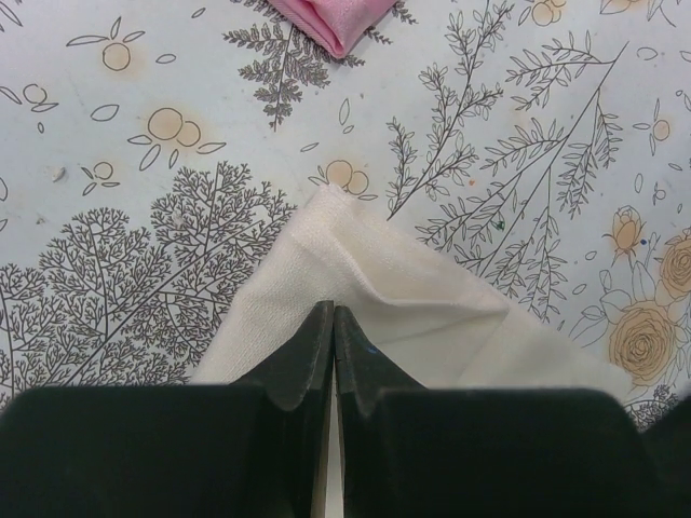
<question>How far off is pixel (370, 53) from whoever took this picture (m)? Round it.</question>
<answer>0.15 m</answer>
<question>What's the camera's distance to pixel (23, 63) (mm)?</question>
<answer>125 mm</answer>
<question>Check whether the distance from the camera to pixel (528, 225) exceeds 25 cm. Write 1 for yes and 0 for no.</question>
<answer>0</answer>
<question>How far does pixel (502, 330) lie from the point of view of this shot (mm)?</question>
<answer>167 mm</answer>
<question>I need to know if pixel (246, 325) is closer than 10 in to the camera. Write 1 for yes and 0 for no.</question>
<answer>1</answer>
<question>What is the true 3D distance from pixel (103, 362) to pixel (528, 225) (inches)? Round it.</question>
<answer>7 in</answer>
